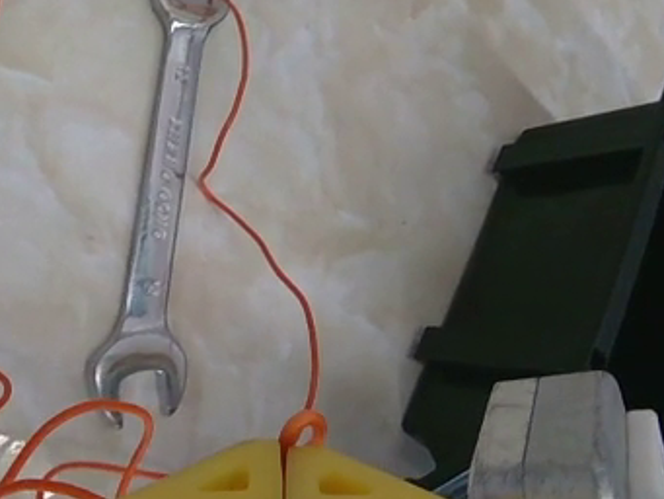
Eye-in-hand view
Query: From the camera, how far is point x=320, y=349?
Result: Around 275 mm
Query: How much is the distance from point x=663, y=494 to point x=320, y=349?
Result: Around 153 mm
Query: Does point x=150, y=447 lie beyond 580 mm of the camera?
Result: Nope
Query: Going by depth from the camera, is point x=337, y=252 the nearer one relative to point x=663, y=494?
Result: Nope
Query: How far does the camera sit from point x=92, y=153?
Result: Around 226 mm
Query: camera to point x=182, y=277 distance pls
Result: Around 243 mm
